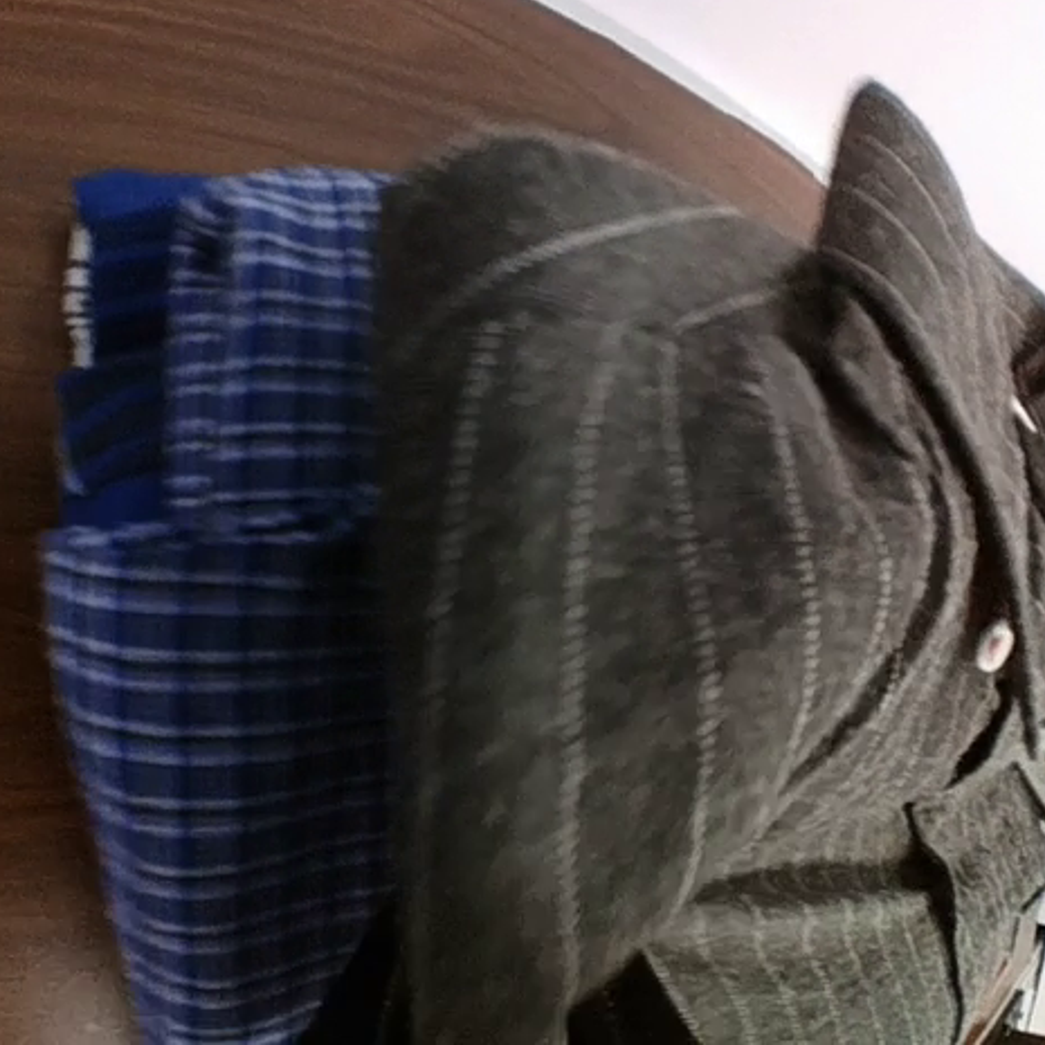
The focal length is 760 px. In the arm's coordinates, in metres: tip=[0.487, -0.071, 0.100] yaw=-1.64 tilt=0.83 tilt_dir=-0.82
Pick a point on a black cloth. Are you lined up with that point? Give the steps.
Black cloth: pixel (652, 643)
Where the gripper would land, going straight down: (269, 797)
Offset right in the picture ≈ -0.003 m
Offset up in the picture ≈ 0.038 m
Picture right, in the arm's axes = (cos(yaw), sin(yaw)) = (cos(-1.64), sin(-1.64)) = (-0.069, -0.998)
Picture up, in the arm's axes = (-sin(yaw), cos(yaw)) = (0.998, -0.069)
Move = offset right × picture right + offset up × picture up = -0.003 × (-0.069, -0.998) + 0.038 × (0.998, -0.069) = (0.038, 0.000) m
Target = tip + move = (0.487, -0.071) + (0.038, 0.000) = (0.525, -0.071) m
Length of the move = √(0.038² + 0.000²) = 0.038 m
Lined up (within 0.02 m)? 0.038 ≥ 0.02, so no
